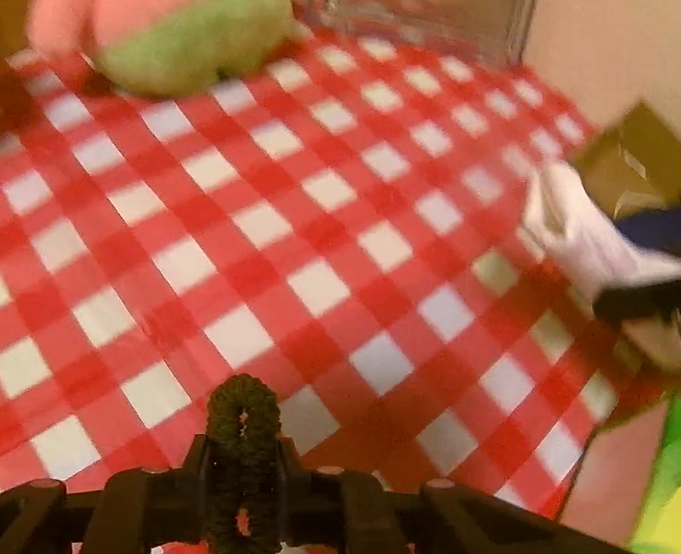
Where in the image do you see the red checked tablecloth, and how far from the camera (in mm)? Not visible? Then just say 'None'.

x=192, y=235, 285 mm

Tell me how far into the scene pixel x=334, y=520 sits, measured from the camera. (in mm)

Approximately 92 mm

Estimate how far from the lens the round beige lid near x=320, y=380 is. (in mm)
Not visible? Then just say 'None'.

None

